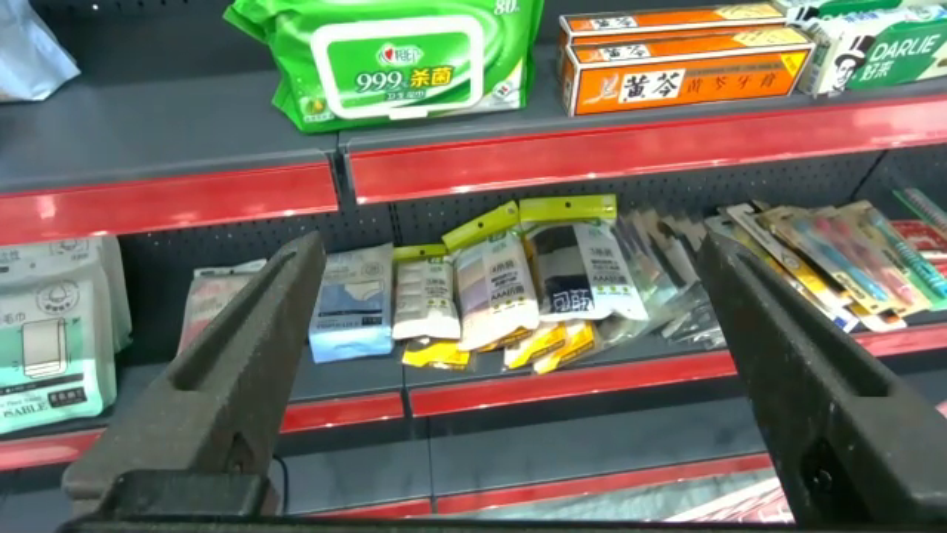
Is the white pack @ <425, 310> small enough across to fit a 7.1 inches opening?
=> Yes.
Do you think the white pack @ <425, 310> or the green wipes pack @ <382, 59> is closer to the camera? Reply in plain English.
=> The green wipes pack is in front.
